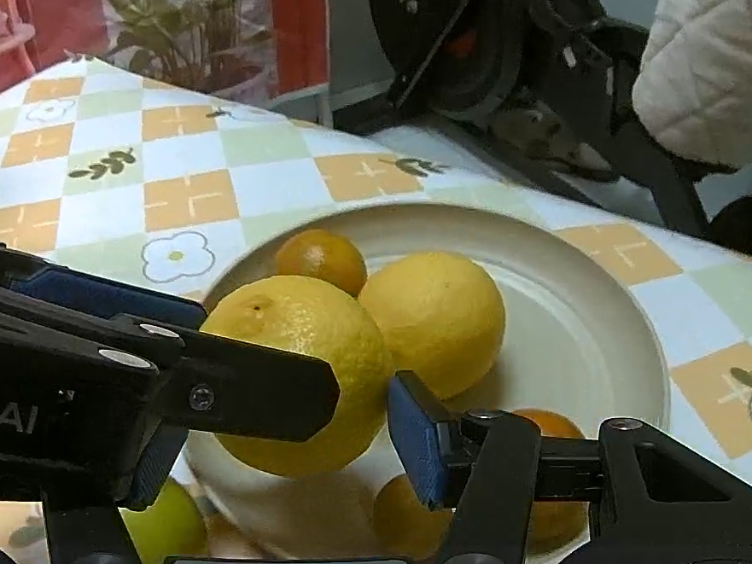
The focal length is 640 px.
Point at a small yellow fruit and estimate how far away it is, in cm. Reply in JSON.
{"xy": [438, 310], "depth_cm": 21.6}
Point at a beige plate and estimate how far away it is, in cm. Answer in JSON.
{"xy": [580, 352], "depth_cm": 25.0}
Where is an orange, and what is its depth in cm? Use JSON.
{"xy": [315, 252], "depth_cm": 26.7}
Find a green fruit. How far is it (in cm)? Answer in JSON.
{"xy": [168, 529], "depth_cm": 17.8}
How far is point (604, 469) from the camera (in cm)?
7.7
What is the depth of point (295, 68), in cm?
112.1
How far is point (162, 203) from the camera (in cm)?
38.2
